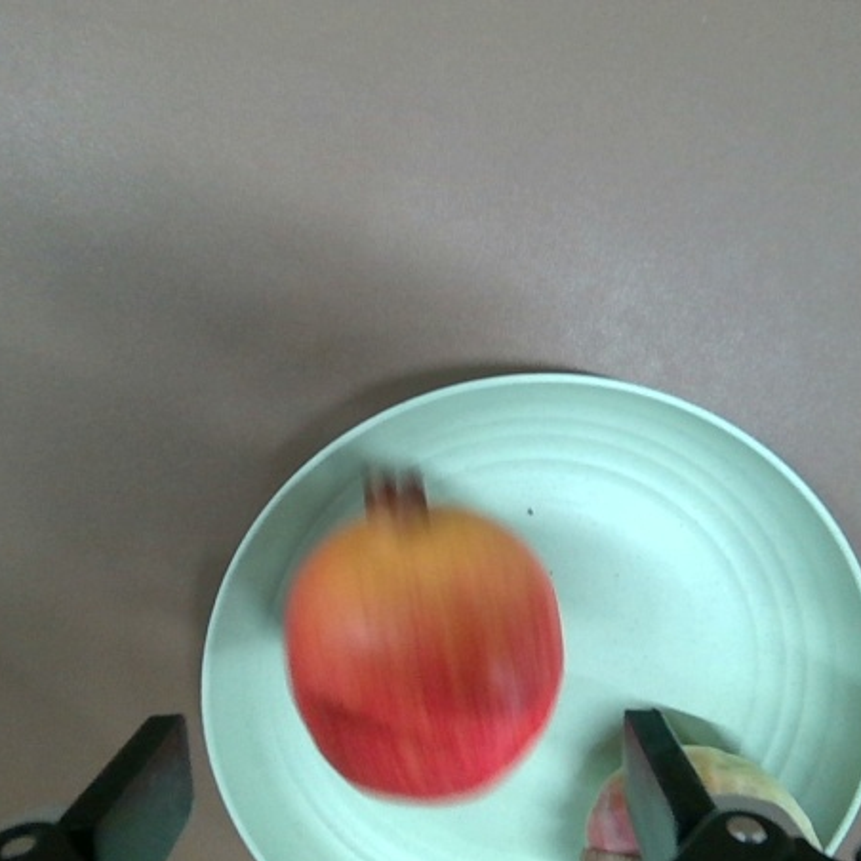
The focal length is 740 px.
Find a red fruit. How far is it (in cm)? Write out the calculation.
Position in the image: (423, 627)
Endpoints: (348, 778), (492, 522)
Size in pixels = √((492 - 348)² + (778 - 522)²) = 294 px
Real size ≈ 7.3 cm
Distance from the camera = focal length × real size / size in pixels = 740 × 7.3 / 294 = 18.4 cm
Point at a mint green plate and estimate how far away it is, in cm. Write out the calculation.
Position in the image: (715, 599)
Endpoints: (204, 726), (855, 565)
Size in pixels = √((855 - 204)² + (726 - 565)²) = 671 px
Real size ≈ 21.7 cm
Distance from the camera = focal length × real size / size in pixels = 740 × 21.7 / 671 = 23.9 cm
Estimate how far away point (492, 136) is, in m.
0.229
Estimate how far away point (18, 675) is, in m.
0.261
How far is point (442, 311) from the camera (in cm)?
23.8
